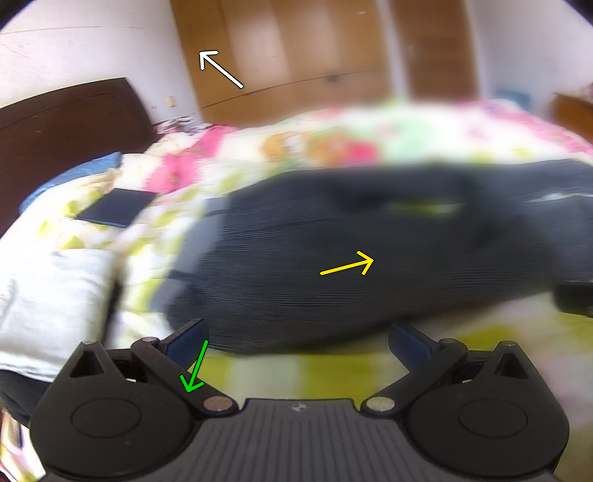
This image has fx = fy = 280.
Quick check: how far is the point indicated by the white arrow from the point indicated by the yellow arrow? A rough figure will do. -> Close to 245 cm.
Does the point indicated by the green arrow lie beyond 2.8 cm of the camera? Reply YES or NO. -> YES.
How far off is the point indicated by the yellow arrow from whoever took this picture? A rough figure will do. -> The point indicated by the yellow arrow sits about 26 cm away.
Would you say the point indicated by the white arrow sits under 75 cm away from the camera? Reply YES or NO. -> NO.
